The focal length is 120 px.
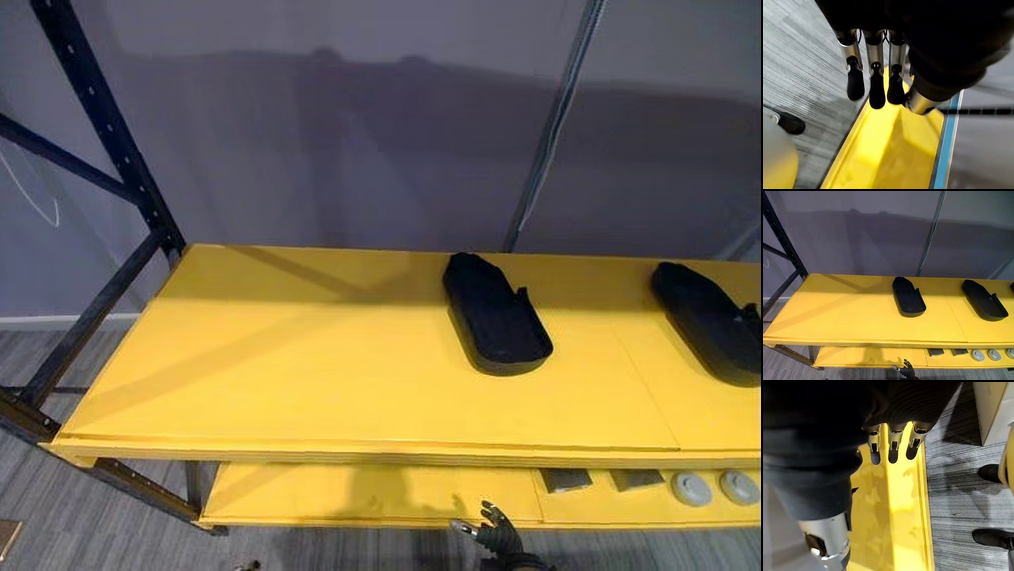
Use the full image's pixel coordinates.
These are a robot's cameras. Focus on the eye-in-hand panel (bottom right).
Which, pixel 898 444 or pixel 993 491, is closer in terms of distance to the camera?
pixel 898 444

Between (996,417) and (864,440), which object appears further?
(996,417)

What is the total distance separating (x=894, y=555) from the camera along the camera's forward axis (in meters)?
0.44

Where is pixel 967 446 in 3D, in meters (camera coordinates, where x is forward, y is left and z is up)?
(0.486, -0.342, 0.143)

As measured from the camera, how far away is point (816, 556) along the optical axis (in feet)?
0.23

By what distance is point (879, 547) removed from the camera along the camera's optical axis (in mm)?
476

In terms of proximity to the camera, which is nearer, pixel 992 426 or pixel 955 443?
pixel 992 426

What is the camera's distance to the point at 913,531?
410mm

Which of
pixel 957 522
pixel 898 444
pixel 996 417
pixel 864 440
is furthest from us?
pixel 957 522

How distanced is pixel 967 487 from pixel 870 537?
0.47m

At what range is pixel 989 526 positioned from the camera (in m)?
0.47

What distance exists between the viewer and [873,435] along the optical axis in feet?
0.37

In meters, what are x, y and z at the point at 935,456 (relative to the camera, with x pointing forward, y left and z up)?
(0.562, -0.239, 0.116)

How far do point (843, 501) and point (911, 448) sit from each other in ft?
0.35

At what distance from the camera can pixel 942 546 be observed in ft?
1.88

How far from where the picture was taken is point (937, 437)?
548 millimetres

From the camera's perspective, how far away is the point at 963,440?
49.2 cm

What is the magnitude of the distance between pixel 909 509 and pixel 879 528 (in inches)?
6.19

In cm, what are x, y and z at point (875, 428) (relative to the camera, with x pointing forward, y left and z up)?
(9.1, 0.7, 4.1)

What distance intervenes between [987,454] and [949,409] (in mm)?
244

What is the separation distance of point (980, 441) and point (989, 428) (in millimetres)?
166

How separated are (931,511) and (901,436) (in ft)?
1.80

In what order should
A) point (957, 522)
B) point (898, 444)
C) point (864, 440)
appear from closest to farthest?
point (864, 440)
point (898, 444)
point (957, 522)
